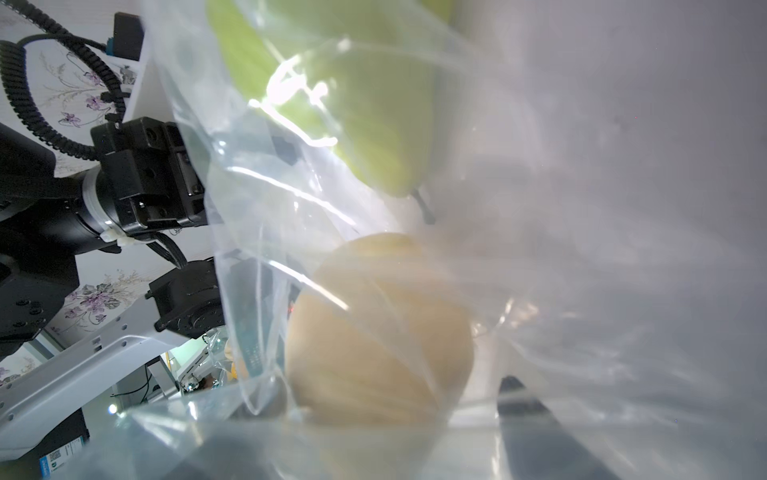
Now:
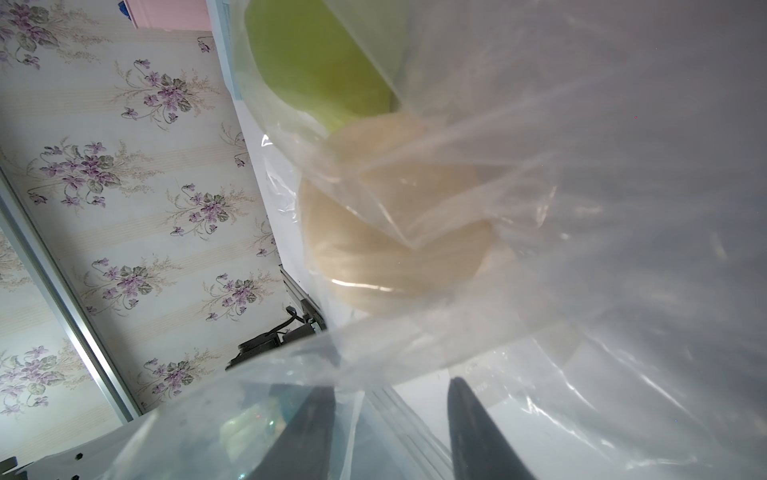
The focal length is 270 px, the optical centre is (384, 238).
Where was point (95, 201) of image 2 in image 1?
out of view
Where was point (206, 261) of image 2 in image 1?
hidden
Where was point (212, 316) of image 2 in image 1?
hidden
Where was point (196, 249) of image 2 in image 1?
hidden
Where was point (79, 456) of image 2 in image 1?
out of view
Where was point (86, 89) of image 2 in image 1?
out of view
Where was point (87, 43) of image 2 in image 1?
out of view
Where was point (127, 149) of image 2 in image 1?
out of view
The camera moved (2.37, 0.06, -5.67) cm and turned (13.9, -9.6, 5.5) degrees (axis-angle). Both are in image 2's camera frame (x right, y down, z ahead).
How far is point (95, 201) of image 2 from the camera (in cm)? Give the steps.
Match in image 1: out of view, so can't triangulate
Estimated depth ≈ 53.4 cm
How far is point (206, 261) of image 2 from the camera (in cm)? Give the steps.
Match in image 1: hidden, so can't triangulate
Estimated depth ≈ 65.2 cm
